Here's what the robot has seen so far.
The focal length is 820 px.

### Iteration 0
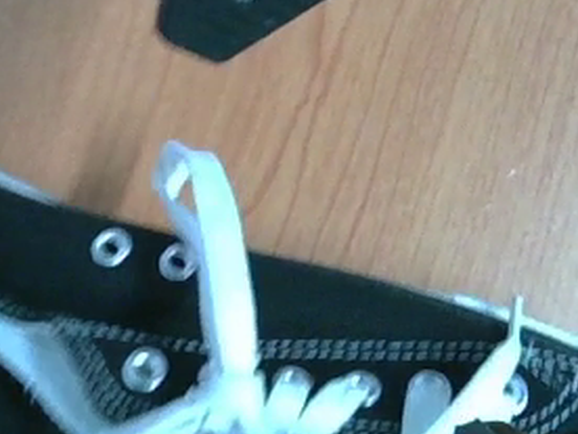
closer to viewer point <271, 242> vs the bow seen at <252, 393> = bow seen at <252, 393>
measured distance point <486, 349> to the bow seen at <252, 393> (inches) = 2.5
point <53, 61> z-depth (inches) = 9.6

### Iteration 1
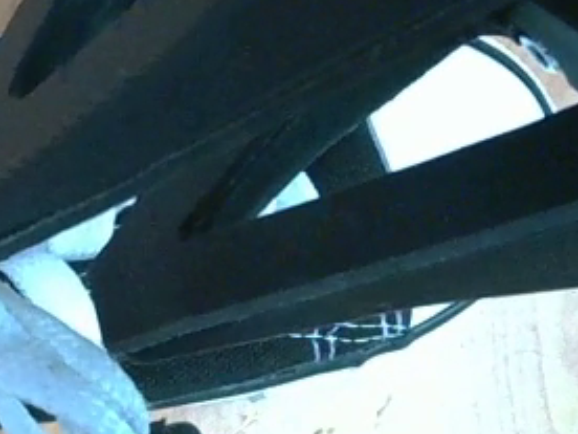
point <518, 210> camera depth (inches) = 3.0
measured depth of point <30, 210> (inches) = 2.8
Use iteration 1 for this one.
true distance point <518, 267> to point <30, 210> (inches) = 1.8
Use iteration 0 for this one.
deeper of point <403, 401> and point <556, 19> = point <556, 19>

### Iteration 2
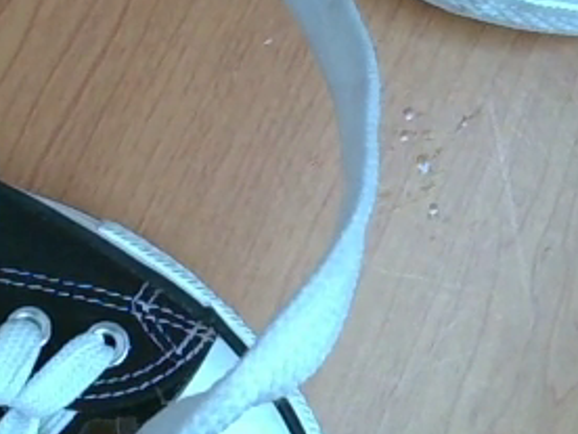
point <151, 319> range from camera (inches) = 7.0

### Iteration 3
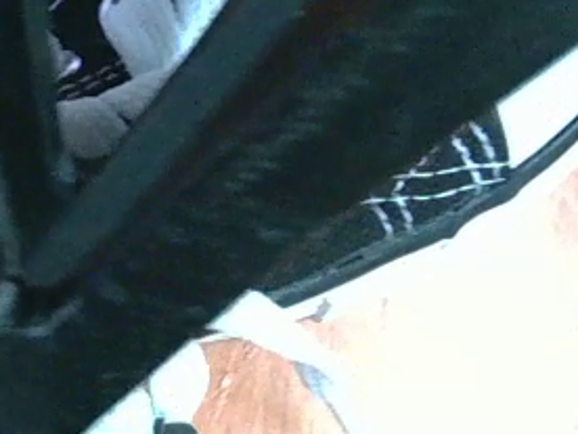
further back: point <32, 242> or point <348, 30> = point <32, 242>
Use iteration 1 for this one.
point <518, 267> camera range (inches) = 3.2
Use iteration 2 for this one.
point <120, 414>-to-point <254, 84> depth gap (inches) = 2.0
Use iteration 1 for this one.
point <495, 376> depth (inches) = 8.9
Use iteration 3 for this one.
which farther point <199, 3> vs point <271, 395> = point <271, 395>
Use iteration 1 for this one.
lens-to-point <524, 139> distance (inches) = 3.2
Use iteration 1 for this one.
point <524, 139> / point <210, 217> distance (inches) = 1.4
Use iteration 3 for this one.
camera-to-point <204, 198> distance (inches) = 2.2
